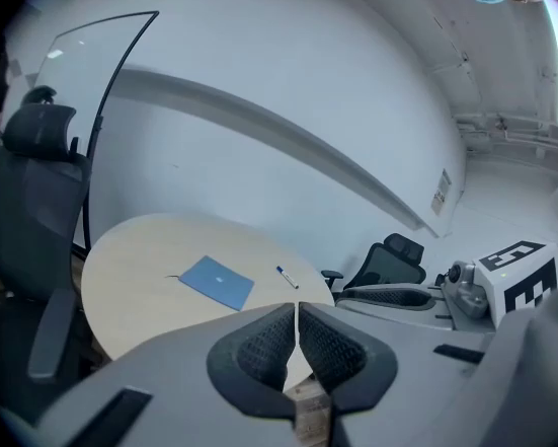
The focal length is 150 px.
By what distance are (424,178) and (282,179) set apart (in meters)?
1.667

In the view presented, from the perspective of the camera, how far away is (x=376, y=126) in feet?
3.194

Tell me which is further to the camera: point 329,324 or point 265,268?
point 265,268

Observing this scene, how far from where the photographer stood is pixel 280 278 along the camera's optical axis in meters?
0.661

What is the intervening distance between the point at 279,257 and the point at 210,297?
0.474 m

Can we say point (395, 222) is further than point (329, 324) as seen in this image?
Yes

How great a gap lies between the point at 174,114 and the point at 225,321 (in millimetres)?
1261

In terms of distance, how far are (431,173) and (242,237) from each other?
2206 mm

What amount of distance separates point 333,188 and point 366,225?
0.588 metres

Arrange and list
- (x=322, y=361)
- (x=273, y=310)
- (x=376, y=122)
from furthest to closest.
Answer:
(x=376, y=122), (x=273, y=310), (x=322, y=361)

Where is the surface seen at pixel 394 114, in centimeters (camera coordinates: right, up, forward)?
(98.4, 99.3, 96.5)

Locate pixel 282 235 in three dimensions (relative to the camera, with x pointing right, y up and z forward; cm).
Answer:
(2.4, -10.0, 125.6)

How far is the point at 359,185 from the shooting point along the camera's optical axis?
1263 mm

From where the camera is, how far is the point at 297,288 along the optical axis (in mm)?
631

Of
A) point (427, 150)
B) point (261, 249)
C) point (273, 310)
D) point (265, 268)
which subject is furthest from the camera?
point (427, 150)

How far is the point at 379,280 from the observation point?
1.130m

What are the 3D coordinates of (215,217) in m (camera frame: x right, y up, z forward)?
(-0.450, 0.044, 1.054)

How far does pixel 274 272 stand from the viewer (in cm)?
69.4

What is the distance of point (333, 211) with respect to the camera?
1.292 m

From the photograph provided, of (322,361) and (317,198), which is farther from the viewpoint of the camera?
(317,198)

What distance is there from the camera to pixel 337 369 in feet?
0.179

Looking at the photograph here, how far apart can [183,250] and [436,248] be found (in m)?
3.590

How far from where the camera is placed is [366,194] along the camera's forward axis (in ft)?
4.298
